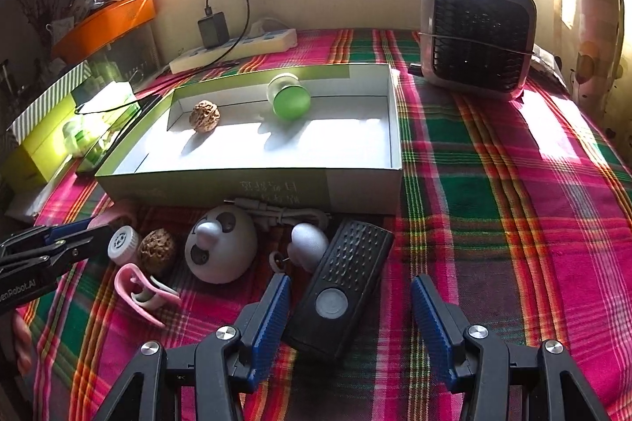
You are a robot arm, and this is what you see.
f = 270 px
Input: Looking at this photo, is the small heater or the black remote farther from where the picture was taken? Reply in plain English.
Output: The small heater, by depth.
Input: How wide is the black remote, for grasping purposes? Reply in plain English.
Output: Maybe 2.5 centimetres.
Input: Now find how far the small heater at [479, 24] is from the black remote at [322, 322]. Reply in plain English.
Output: Estimated: 26.7 centimetres.
